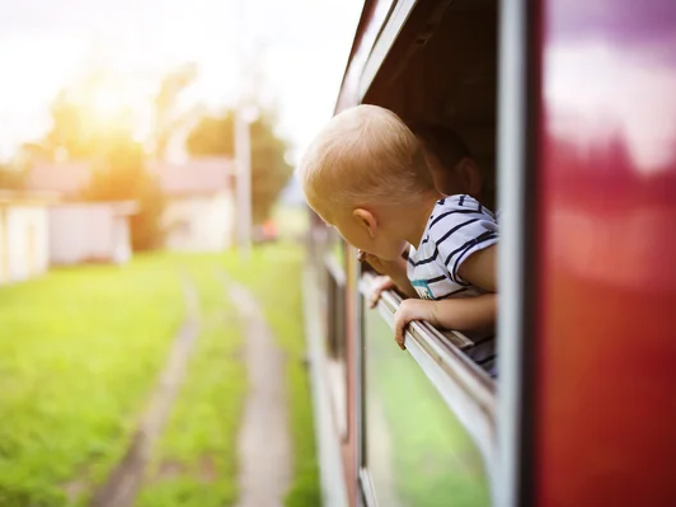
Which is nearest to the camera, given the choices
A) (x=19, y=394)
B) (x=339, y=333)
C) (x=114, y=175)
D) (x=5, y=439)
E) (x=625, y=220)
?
(x=625, y=220)

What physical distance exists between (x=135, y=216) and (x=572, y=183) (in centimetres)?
3768

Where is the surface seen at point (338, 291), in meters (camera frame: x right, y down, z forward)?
(0.00, 0.23, 4.03)

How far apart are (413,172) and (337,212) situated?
18cm

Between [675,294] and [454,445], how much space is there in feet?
12.6

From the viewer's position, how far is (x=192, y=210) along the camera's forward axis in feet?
141

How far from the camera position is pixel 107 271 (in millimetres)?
29197

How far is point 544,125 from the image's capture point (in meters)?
0.62

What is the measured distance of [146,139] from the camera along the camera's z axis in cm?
4698

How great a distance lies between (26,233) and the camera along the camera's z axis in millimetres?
26945

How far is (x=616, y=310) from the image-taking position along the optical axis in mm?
573

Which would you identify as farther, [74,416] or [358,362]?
[74,416]

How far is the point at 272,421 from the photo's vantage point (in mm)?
7125

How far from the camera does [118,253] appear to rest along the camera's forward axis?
3331 cm

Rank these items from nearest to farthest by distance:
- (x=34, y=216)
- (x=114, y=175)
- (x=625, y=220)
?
(x=625, y=220), (x=34, y=216), (x=114, y=175)

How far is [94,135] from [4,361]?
30115mm

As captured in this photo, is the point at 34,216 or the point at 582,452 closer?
the point at 582,452

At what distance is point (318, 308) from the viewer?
310 inches

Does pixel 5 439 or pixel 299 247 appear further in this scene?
pixel 299 247

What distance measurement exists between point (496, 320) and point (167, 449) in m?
6.12

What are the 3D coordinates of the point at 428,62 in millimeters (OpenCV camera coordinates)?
(274, -575, 2055)

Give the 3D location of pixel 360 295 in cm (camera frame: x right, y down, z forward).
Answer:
(7, 14, 226)

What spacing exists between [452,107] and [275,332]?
1084 cm
